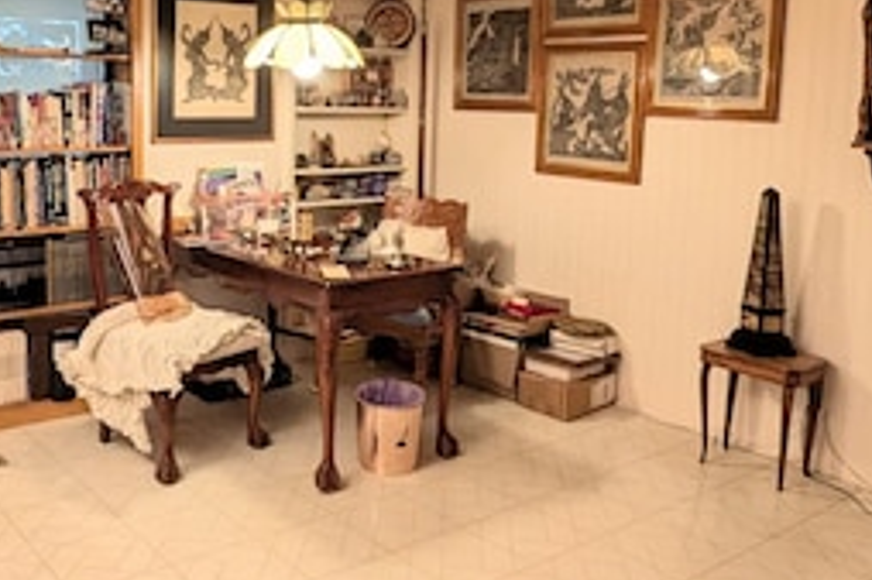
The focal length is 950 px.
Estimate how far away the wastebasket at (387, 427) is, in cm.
377.5
